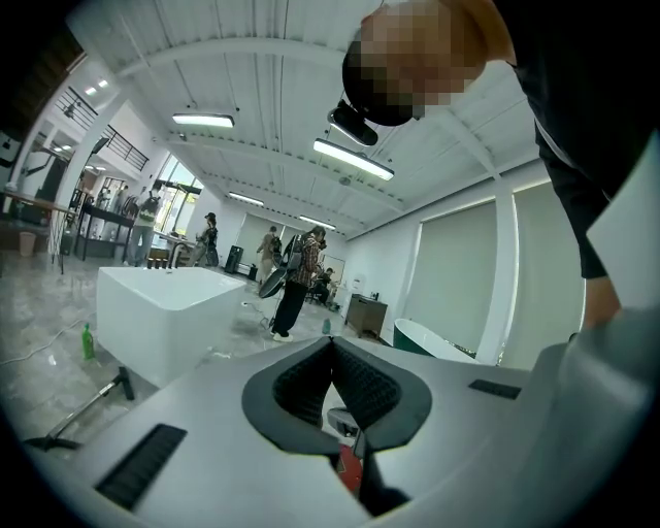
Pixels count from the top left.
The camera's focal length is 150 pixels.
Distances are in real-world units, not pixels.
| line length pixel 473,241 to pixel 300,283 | 244 centimeters |
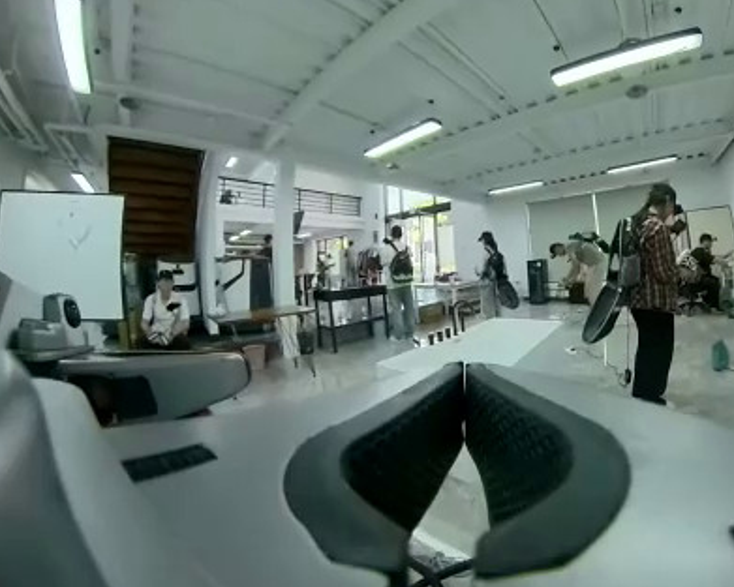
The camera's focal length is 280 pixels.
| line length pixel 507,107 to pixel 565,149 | 186 centimeters |
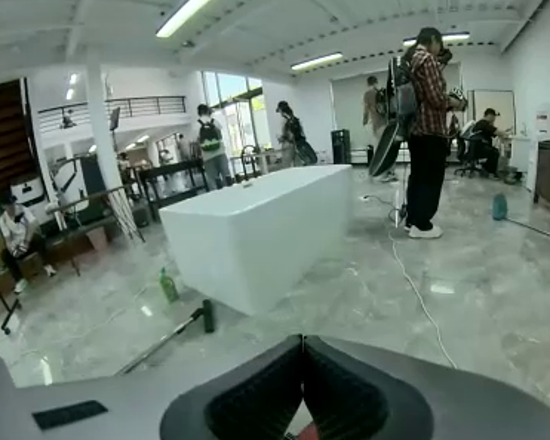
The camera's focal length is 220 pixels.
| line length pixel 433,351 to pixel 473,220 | 166 centimeters |
